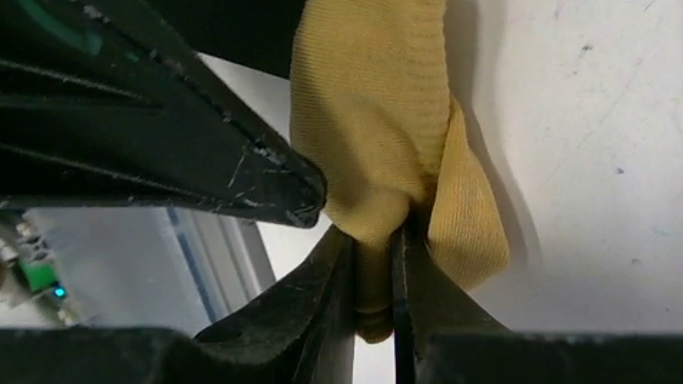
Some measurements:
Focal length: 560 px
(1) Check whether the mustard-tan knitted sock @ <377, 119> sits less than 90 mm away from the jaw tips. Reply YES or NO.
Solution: YES
